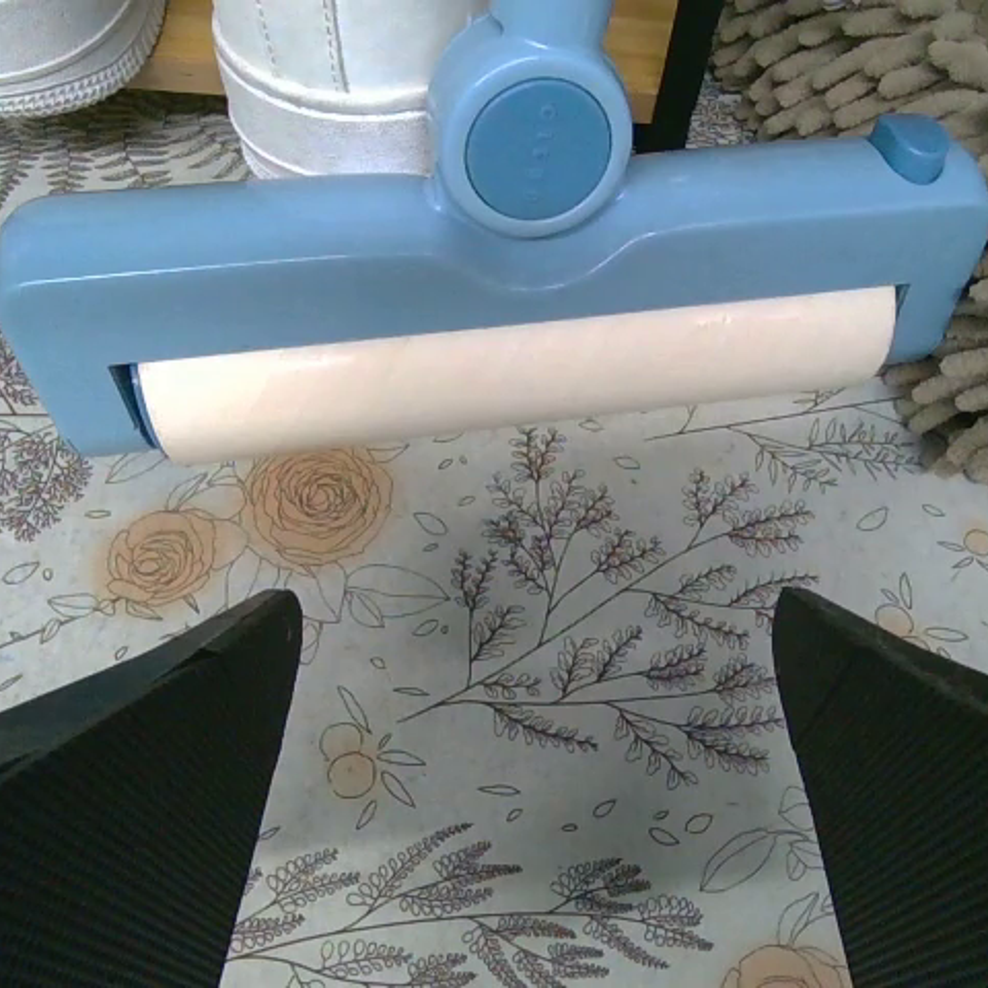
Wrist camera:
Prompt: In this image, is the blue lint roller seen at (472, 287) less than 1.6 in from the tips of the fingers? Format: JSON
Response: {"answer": false}

